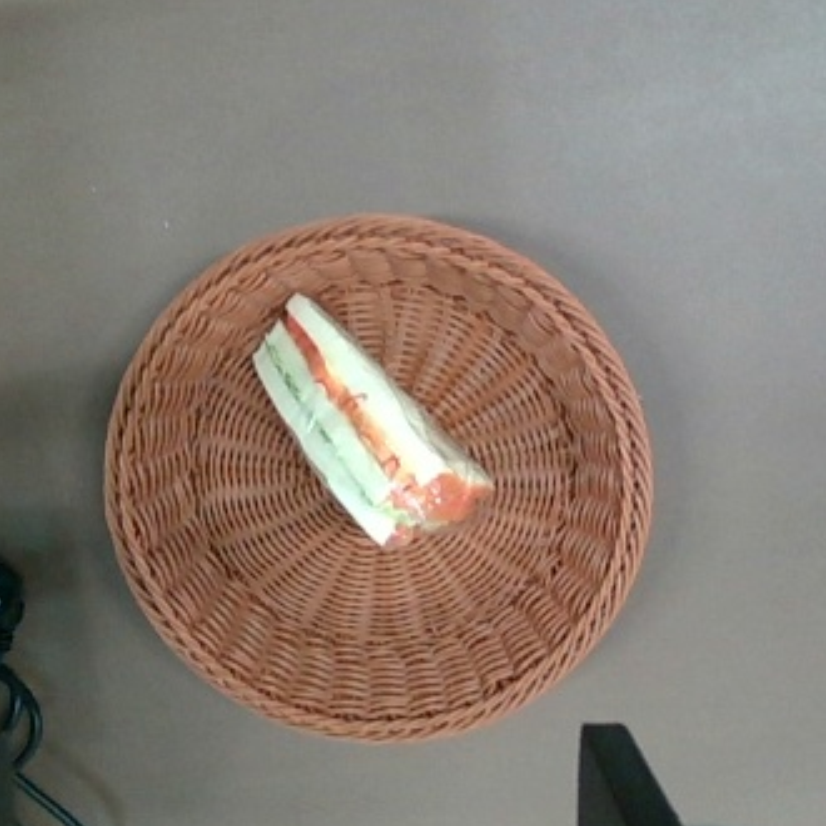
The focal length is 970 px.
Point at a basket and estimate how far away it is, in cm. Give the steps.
Position in the image: (226, 599)
Edge pixels: (106, 478), (652, 478)
Size in pixels = 652 − 106 = 546 px
Actual size ≈ 29.1 cm
Distance from the camera = focal length × actual size / size in pixels = 970 × 29.1 / 546 = 51.7 cm
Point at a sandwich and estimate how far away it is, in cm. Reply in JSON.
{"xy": [366, 424], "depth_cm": 46.2}
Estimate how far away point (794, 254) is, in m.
0.544
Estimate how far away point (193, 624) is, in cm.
54.7
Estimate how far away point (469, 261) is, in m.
0.489
